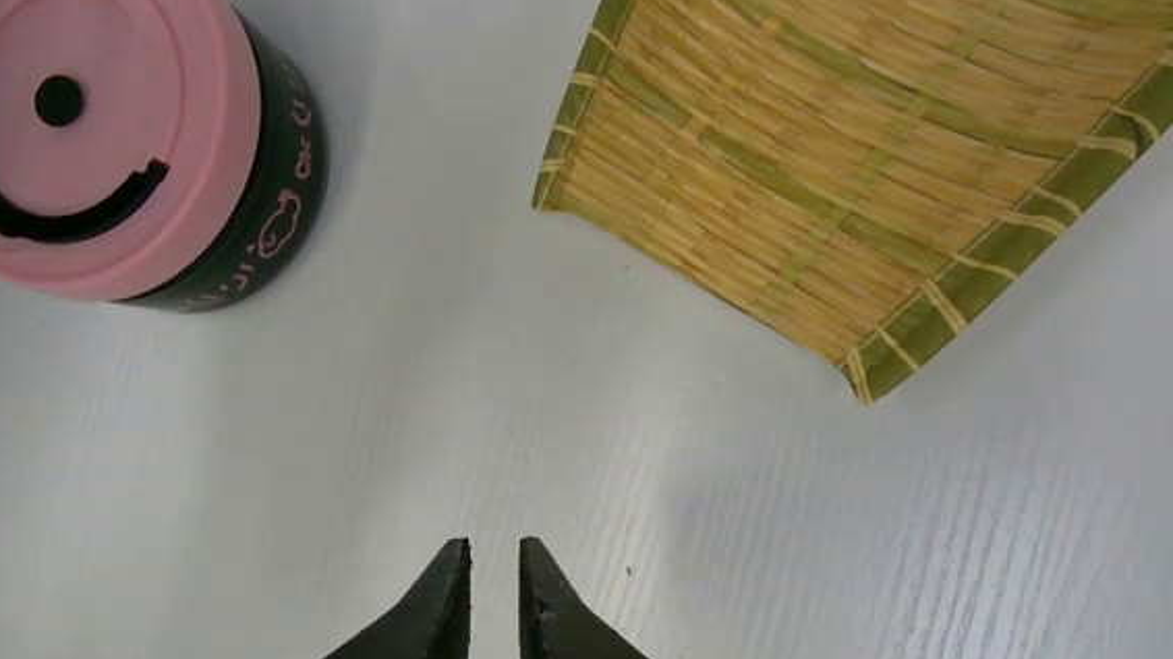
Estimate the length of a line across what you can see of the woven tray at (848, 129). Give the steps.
True size ≈ 16.2 cm
Edges: (544, 167), (1128, 167)
Apparent size = 1128 - 544 = 584 px
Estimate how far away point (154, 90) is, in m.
0.26
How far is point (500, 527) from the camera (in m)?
0.30
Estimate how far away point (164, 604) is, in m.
0.34
